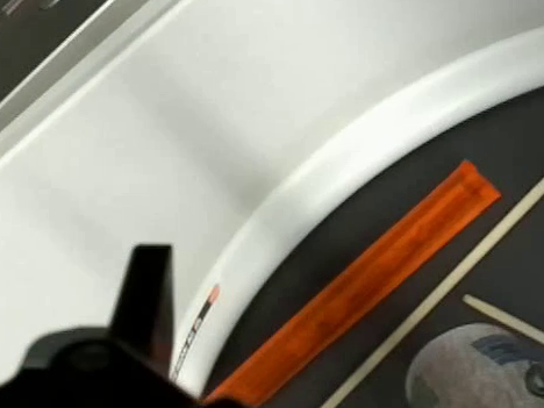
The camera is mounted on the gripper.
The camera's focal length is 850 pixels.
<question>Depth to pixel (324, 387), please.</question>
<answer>Around 39.5cm.</answer>
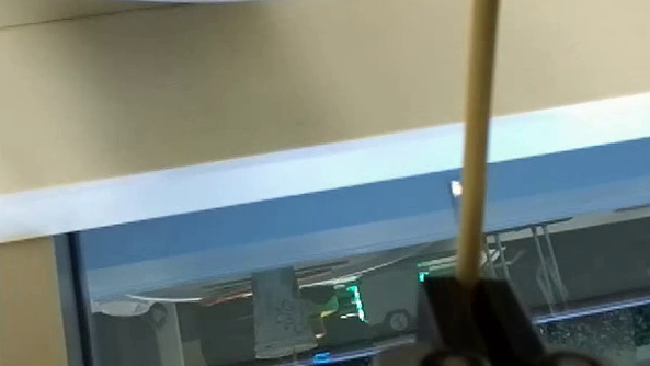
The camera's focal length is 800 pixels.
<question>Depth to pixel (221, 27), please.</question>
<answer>Around 48.3cm.</answer>
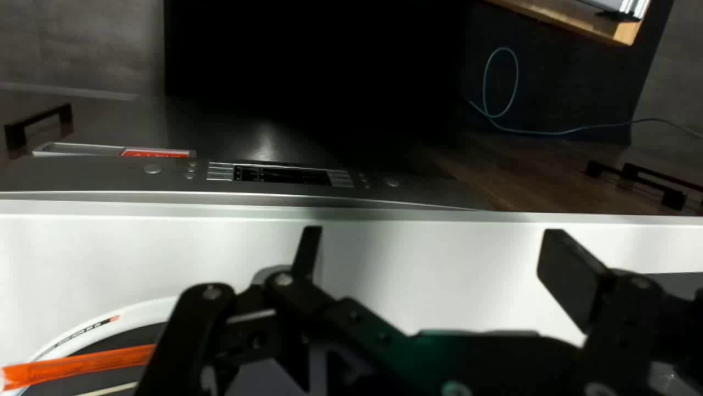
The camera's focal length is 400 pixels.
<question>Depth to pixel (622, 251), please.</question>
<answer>Around 55.2cm.</answer>
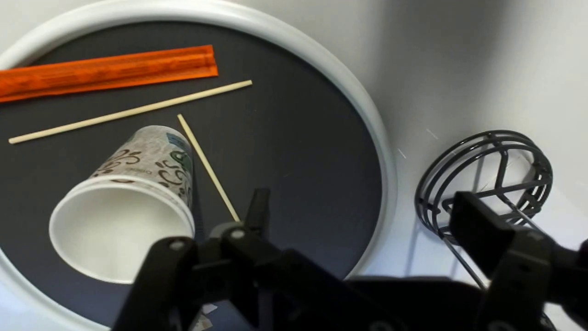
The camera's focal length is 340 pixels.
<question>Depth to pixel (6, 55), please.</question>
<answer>Around 26.8cm.</answer>
